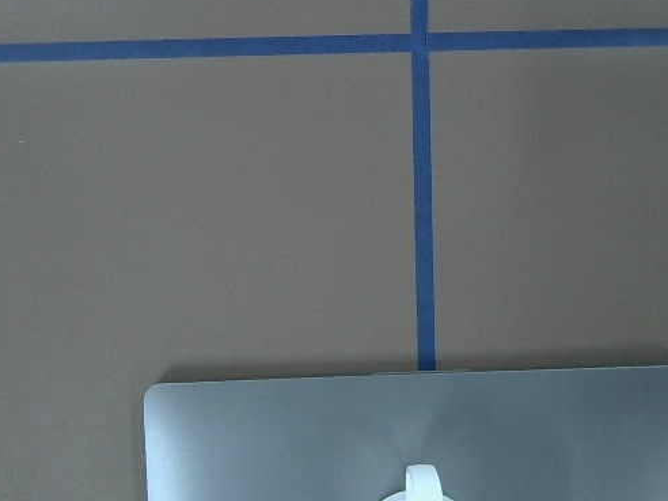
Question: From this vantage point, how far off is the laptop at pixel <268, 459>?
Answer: 34.8 cm.

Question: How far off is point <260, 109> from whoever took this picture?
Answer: 34.8 cm.

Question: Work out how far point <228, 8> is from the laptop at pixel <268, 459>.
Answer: 24.9 cm.

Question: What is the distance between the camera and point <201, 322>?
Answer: 35.4 cm.

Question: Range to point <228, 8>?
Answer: 34.5 cm.

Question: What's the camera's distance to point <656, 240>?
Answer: 35.2 cm.

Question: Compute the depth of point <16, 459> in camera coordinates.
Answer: 35.8 cm.

